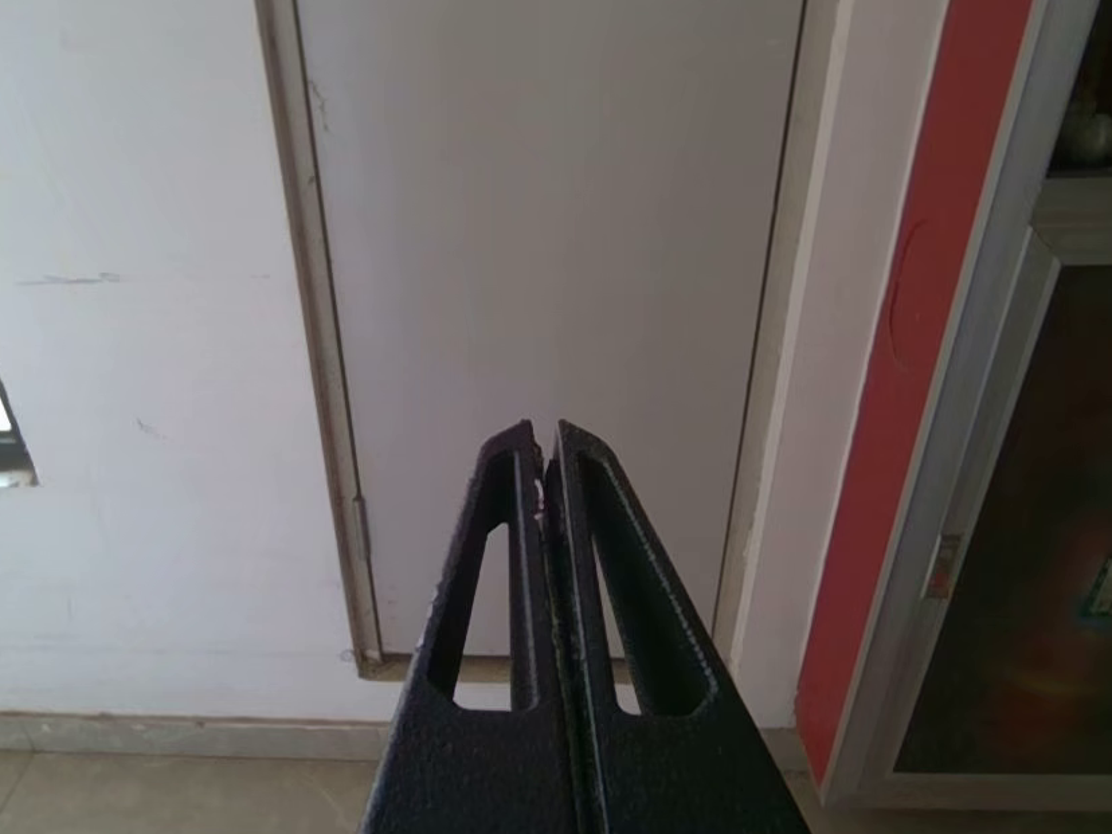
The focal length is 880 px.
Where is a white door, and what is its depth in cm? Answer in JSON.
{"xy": [545, 261], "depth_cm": 102.3}
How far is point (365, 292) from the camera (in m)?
1.063
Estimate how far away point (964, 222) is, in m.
0.776
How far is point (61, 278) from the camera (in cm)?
105.5
